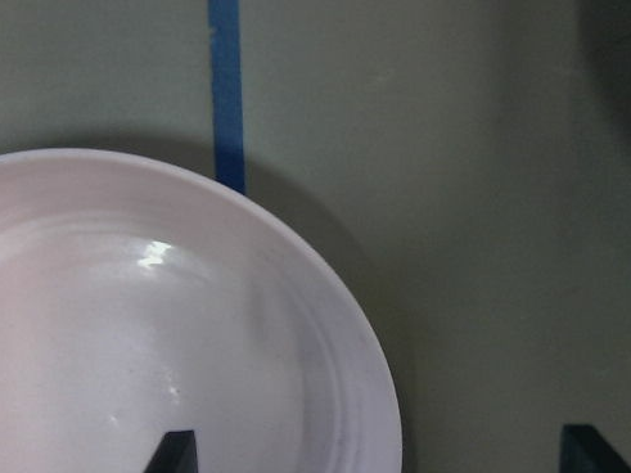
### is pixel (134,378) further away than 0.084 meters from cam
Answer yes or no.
yes

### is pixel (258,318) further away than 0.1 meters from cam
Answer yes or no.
yes

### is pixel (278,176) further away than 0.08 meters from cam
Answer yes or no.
yes

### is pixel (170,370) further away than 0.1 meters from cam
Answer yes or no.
yes

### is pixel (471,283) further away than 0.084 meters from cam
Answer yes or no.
yes

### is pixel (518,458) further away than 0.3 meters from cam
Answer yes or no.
no

